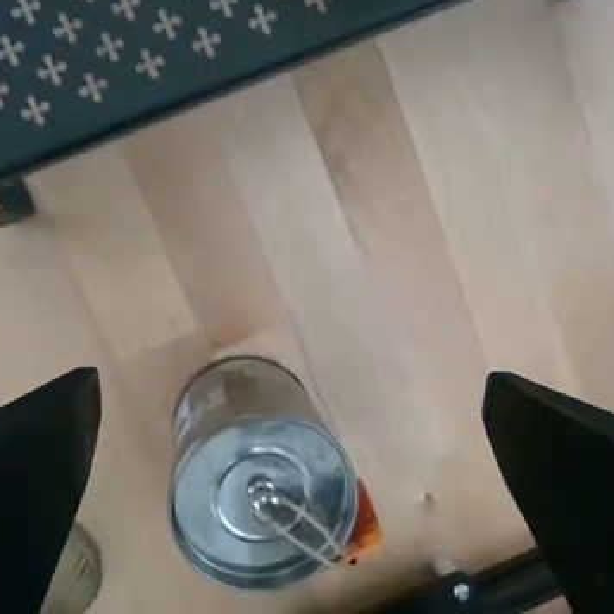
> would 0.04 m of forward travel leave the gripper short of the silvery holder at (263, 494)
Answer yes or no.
yes
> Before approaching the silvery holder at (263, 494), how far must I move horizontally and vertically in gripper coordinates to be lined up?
0.005 m left; 0.091 m down
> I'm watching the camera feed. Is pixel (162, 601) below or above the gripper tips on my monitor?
below
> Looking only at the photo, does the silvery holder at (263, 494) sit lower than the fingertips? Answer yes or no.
yes
